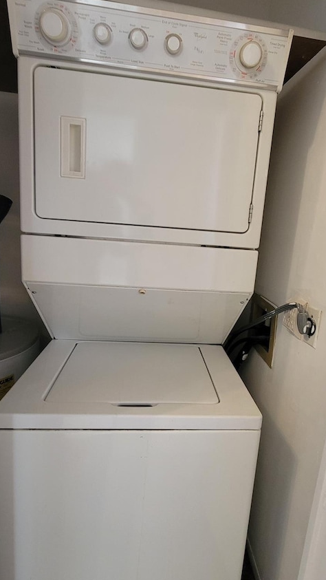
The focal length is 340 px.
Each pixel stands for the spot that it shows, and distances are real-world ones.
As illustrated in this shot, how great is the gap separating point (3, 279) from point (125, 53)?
129cm

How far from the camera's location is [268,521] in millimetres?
1334

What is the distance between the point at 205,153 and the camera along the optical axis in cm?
110

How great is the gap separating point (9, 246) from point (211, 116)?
4.09 feet

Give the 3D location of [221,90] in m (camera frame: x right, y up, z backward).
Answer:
(0.19, 0.63, -1.07)

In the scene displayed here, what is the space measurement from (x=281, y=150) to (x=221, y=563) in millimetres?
1534

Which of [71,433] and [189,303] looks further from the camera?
[189,303]

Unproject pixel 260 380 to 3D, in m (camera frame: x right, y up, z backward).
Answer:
(0.44, -0.40, -1.50)

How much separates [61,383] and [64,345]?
291mm

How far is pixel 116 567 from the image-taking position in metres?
1.04

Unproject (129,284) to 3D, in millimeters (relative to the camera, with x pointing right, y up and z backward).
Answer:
(-112, 20, -1186)

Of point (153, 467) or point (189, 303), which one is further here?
point (189, 303)

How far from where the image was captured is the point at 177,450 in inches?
37.9

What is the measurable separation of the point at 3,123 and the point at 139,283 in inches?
44.3

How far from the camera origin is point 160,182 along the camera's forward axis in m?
1.11

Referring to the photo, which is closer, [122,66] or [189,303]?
[122,66]

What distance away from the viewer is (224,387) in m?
1.12

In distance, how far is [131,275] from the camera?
1176 mm

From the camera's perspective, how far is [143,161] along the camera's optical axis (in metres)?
1.09

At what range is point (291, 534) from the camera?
1.13m

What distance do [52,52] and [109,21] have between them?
0.60 feet
